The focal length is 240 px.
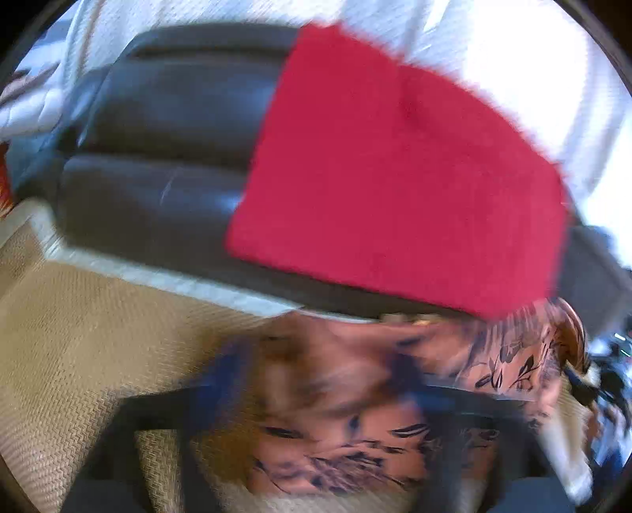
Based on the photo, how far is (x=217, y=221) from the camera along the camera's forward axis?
32.2cm

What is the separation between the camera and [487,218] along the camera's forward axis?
35.3 cm

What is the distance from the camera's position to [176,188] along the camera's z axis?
12.02 inches

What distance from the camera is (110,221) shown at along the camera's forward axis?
29.1cm

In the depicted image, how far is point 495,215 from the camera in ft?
1.156

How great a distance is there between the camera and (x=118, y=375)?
17.1cm
